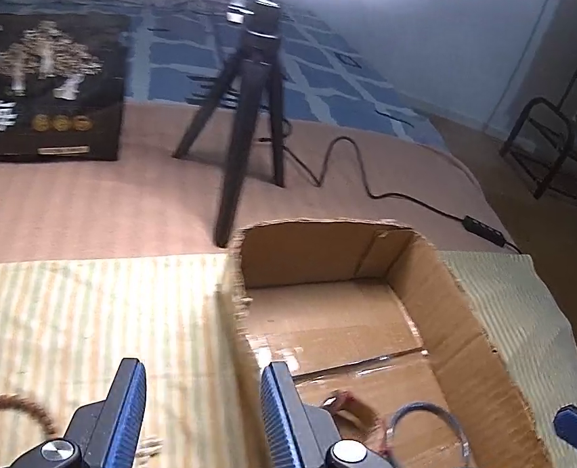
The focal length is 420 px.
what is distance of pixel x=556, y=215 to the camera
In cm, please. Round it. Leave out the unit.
159
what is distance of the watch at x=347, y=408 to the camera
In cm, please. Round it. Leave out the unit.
25
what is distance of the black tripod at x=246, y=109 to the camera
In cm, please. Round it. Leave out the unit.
32
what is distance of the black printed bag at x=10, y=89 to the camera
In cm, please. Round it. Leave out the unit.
30
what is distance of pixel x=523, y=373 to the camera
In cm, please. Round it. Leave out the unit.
35
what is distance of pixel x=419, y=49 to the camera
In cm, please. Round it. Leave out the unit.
165
